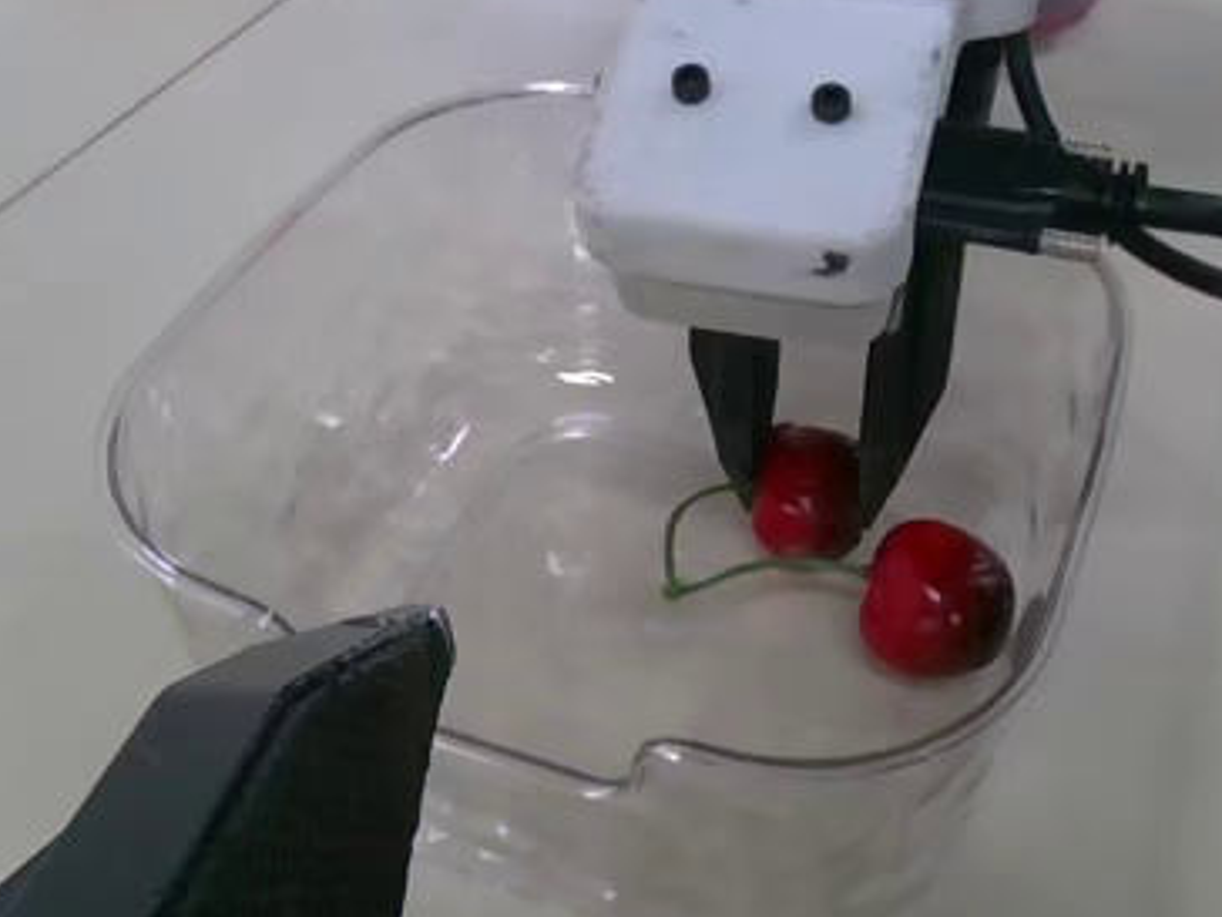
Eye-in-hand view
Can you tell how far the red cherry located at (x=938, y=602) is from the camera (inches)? I'd say 9.9 inches.
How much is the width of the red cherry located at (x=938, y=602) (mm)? Around 29 millimetres, I'd say.
